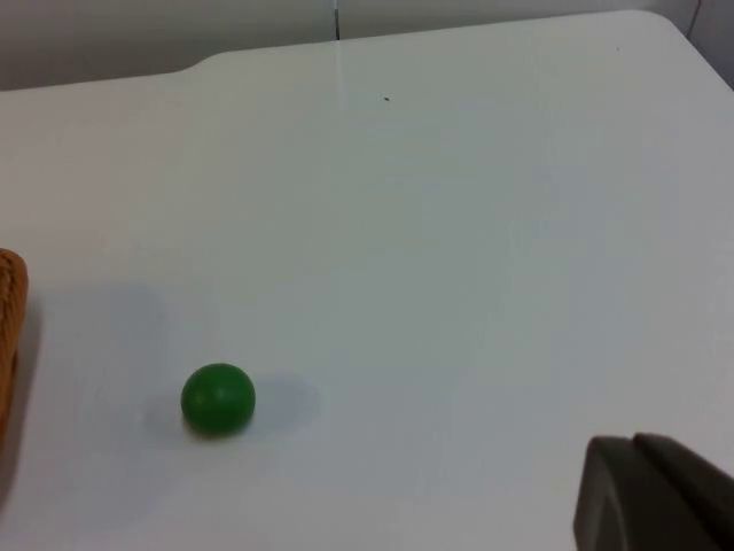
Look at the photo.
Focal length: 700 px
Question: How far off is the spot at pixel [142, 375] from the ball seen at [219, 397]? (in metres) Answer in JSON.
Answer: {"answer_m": 0.082}

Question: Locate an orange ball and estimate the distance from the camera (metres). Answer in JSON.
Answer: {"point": null, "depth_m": null}

